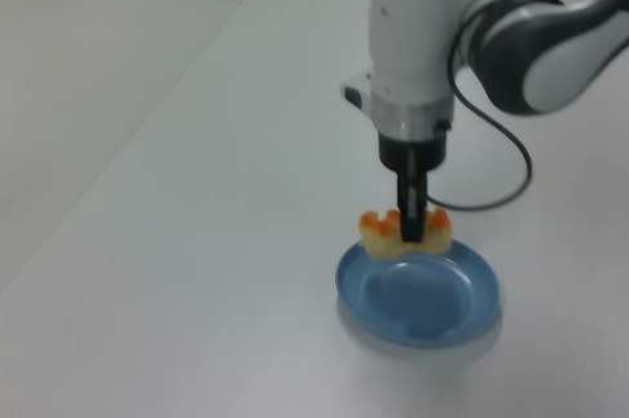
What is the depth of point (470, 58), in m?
0.758
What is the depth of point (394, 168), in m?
0.863
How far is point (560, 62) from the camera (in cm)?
68.0
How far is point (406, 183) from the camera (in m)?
0.868
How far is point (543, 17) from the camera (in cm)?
69.5
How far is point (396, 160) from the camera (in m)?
0.855
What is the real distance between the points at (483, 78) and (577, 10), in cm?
9.7
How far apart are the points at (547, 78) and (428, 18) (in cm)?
12.0
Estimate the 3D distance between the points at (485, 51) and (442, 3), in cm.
6.0
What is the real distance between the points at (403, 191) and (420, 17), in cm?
22.0
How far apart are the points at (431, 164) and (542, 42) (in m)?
0.209
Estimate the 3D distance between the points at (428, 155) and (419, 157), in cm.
1.0
